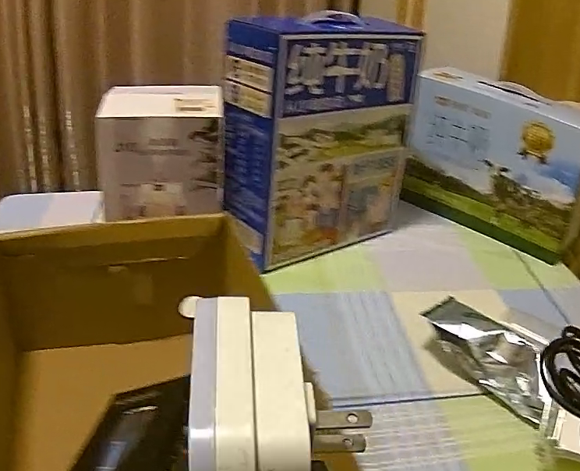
How much further away from here is the open brown cardboard box at pixel 107,305 than the white block-shaped plug adapter at pixel 247,423?
About 0.398 m
How much further away from here is point 83,202 than point 1,238?
About 0.343 m
How much further away from here is point 135,268 than point 250,370?
About 0.378 m
How much further away from here is point 527,83 than point 571,460?
About 0.435 m
For this image, determine the depth of point 129,182.
About 0.631 m
How far would I have to move to get from the open brown cardboard box at pixel 107,305 to the white block-shaped plug adapter at pixel 247,423 in a straight line?
About 0.429 m
How much distance lies between point 250,370 and point 571,460, point to point?
About 0.446 m
